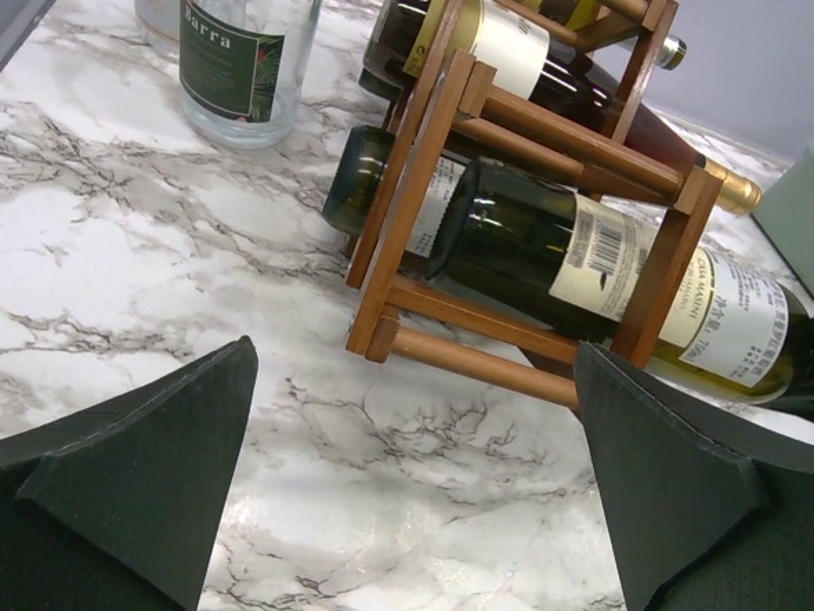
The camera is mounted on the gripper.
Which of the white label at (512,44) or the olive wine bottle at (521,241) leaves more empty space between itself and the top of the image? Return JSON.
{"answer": "the olive wine bottle"}
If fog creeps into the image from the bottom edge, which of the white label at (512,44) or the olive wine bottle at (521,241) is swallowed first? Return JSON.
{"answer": "the olive wine bottle"}
